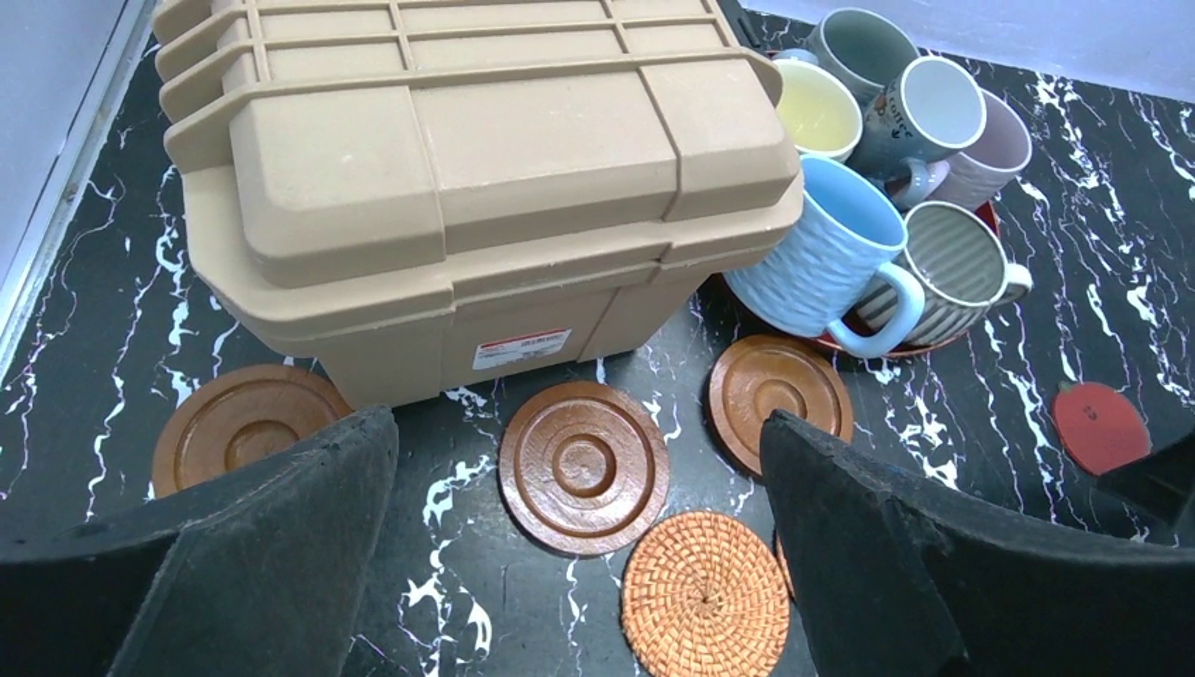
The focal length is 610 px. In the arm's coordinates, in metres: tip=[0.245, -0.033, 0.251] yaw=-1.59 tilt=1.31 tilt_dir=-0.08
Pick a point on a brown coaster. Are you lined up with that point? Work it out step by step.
Brown coaster: pixel (582, 457)
Where the gripper would land if lowered straight down: (494, 535)
Error right in the image ~ 0.053 m
Error up in the image ~ 0.049 m
Image right, in the arm's axes = (cos(yaw), sin(yaw)) = (cos(-1.59), sin(-1.59)) = (-0.019, -1.000)
Image up, in the arm's axes = (-sin(yaw), cos(yaw)) = (1.000, -0.019)
Move = error right * image right + error up * image up = 0.053 * (-0.019, -1.000) + 0.049 * (1.000, -0.019) = (0.048, -0.054) m
Goal = tip + move = (0.245, -0.033) + (0.048, -0.054) = (0.293, -0.087) m
Length of the move = sqrt(0.048**2 + (-0.054)**2) = 0.072 m
Lined up (within 0.02 m)? 0.072 >= 0.02, so no
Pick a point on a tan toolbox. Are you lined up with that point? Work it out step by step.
Tan toolbox: pixel (479, 169)
Where the gripper would land if lowered straight down: (494, 535)
Error right in the image ~ -0.029 m
Error up in the image ~ 0.092 m
Image right, in the arm's axes = (cos(yaw), sin(yaw)) = (cos(-1.59), sin(-1.59)) = (-0.019, -1.000)
Image up, in the arm's axes = (-sin(yaw), cos(yaw)) = (1.000, -0.019)
Move = error right * image right + error up * image up = -0.029 * (-0.019, -1.000) + 0.092 * (1.000, -0.019) = (0.093, 0.027) m
Goal = tip + move = (0.245, -0.033) + (0.093, 0.027) = (0.338, -0.006) m
Length of the move = sqrt(0.093**2 + 0.027**2) = 0.097 m
Lined up (within 0.02 m)? 0.097 >= 0.02, so no
